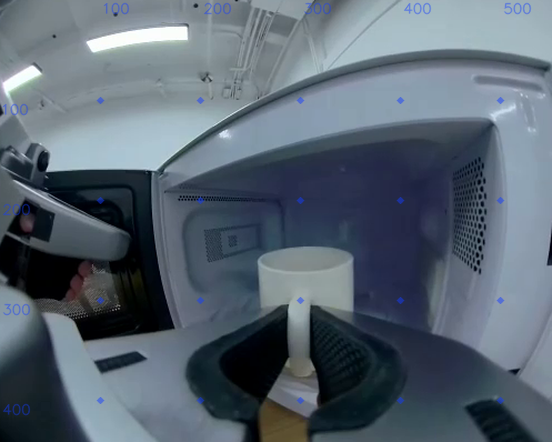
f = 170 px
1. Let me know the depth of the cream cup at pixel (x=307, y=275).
10.8 centimeters
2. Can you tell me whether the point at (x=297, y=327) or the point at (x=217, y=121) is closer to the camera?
the point at (x=297, y=327)
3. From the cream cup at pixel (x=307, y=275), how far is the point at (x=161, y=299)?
20.7 centimeters
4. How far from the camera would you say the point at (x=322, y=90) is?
6.1 centimeters
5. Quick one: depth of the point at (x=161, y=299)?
19.7 centimeters
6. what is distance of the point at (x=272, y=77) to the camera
208.1 centimeters
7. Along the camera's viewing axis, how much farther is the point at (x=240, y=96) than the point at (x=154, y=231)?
227.7 centimeters
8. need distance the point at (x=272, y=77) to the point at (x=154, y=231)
287.5 centimeters
